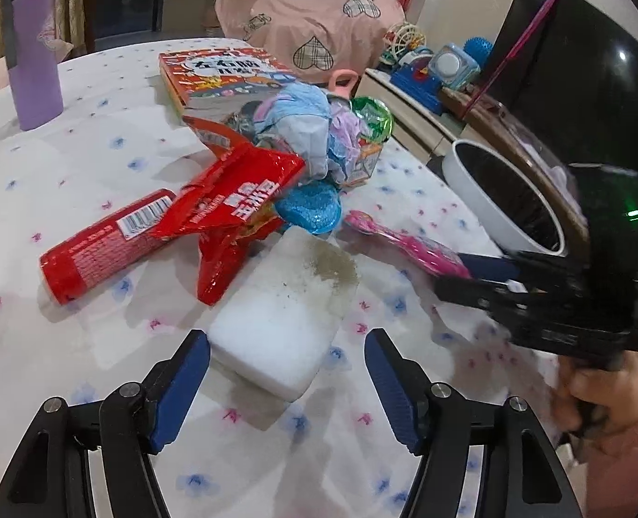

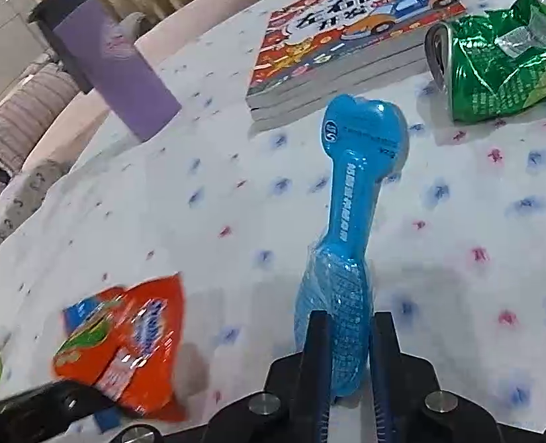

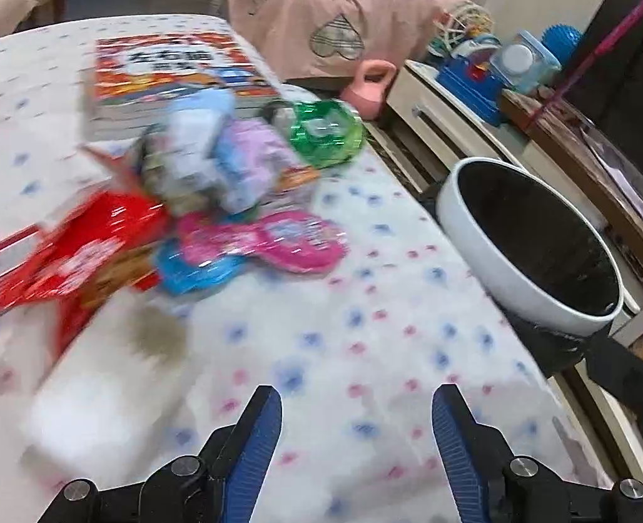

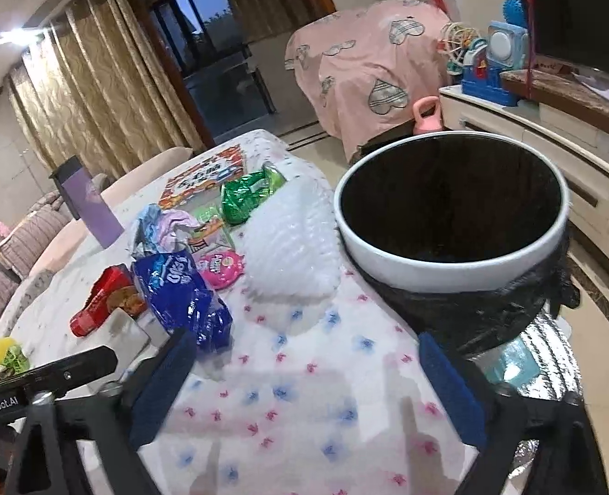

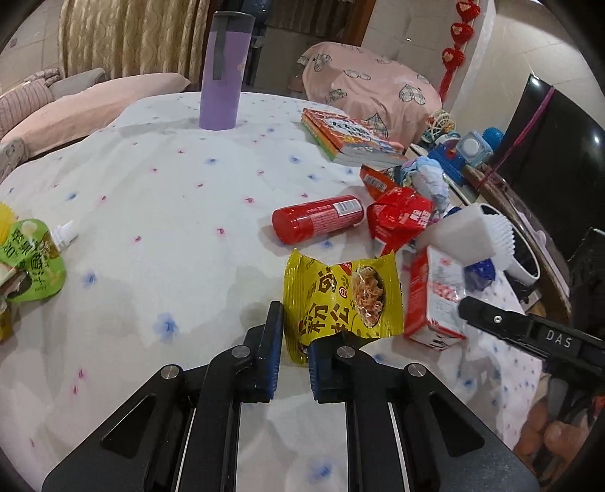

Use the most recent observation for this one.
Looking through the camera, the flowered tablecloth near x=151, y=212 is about 18 centimeters away.
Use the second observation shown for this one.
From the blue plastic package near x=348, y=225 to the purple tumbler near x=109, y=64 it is 36 centimeters.
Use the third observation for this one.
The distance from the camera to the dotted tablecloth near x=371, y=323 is 22 centimeters.
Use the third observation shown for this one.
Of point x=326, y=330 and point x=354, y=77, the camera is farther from point x=354, y=77.
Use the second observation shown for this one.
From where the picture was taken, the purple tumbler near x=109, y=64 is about 37 centimeters away.
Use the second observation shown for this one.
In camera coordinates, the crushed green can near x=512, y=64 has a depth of 16 centimeters.
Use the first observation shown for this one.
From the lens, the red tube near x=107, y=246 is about 12 centimeters away.
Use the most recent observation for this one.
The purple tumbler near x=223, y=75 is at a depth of 25 centimeters.
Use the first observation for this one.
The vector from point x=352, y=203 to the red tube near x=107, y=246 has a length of 18 centimeters.
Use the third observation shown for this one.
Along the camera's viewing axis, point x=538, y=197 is 37 centimeters out.
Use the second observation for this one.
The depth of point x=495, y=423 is 7 centimeters.
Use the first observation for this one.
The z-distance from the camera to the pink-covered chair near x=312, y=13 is 106 centimeters.
